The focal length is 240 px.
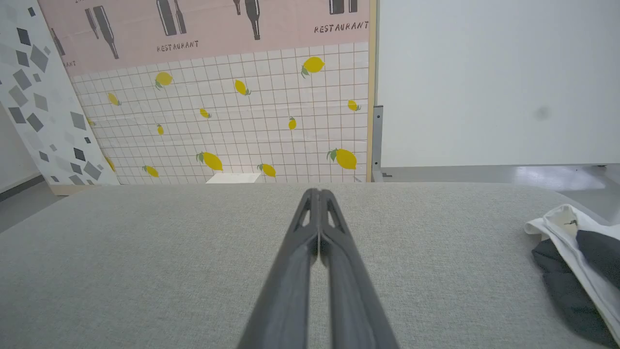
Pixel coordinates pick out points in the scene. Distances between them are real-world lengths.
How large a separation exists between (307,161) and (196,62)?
563 millimetres

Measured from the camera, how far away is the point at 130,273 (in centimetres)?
28.7

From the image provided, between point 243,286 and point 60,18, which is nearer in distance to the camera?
point 243,286

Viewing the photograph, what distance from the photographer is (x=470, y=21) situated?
32.77 inches

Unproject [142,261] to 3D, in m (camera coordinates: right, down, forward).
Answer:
(-0.217, 0.114, 0.303)

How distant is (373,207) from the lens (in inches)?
14.63

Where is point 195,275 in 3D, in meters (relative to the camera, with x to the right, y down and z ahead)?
(-0.133, 0.119, 0.275)

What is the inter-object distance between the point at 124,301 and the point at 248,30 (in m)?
0.84

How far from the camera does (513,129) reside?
967 mm

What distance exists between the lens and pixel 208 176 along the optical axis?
111.4 cm

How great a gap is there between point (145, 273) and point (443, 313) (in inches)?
12.91

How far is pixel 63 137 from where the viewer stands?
113.7 centimetres

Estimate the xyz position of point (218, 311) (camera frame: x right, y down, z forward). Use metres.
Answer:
(-0.089, 0.137, 0.232)

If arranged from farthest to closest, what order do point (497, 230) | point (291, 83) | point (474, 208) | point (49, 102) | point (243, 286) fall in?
point (49, 102) > point (291, 83) > point (474, 208) > point (497, 230) > point (243, 286)

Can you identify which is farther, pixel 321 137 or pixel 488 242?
pixel 321 137

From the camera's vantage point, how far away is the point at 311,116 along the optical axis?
90.3 cm

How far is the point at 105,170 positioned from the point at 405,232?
4.832 ft

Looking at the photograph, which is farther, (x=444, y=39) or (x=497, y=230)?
(x=444, y=39)

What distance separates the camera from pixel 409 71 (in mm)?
939

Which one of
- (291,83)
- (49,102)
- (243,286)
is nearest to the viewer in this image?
(243,286)

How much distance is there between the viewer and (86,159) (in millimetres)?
1182

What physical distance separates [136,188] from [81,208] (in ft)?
0.34

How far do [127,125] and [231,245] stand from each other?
1.07 meters
